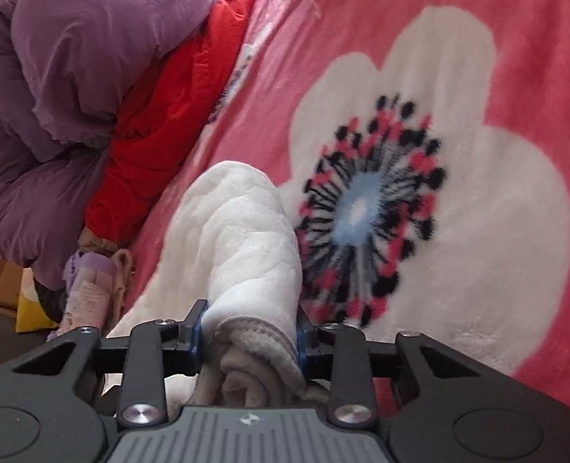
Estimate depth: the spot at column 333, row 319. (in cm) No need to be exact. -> 17 cm
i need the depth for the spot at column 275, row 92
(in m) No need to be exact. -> 0.32 m
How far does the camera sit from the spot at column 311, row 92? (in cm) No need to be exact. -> 26 cm
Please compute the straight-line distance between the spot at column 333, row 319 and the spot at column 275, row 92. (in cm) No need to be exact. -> 24 cm
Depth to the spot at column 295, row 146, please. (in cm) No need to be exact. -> 25 cm
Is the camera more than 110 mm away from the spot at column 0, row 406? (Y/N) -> N
